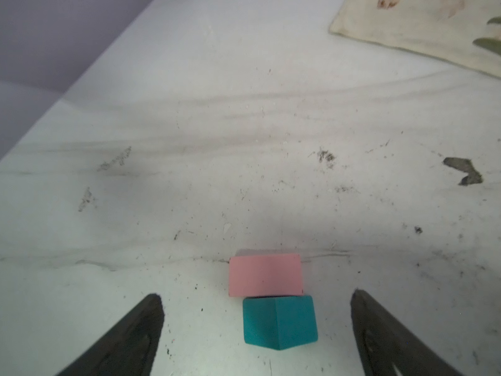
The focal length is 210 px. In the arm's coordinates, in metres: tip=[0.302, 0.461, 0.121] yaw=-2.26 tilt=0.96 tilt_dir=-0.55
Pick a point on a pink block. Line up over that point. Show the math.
Pink block: at (265, 274)
Spot straight below the gripper: (270, 300)
Error right in the picture ≈ -0.005 m
Error up in the picture ≈ 0.018 m
Picture right, in the arm's axes = (cos(yaw), sin(yaw)) = (cos(-2.26), sin(-2.26)) = (-0.636, -0.772)
Picture up, in the arm's axes = (-sin(yaw), cos(yaw)) = (0.772, -0.636)
Move = error right × picture right + error up × picture up = -0.005 × (-0.636, -0.772) + 0.018 × (0.772, -0.636) = (0.017, -0.008) m
New position = tip + move = (0.302, 0.461) + (0.017, -0.008) = (0.319, 0.453) m
Length of the move = √(0.017² + (-0.008)²) = 0.019 m
Lined up already (within 0.02 m)? 0.019 < 0.02, so yes
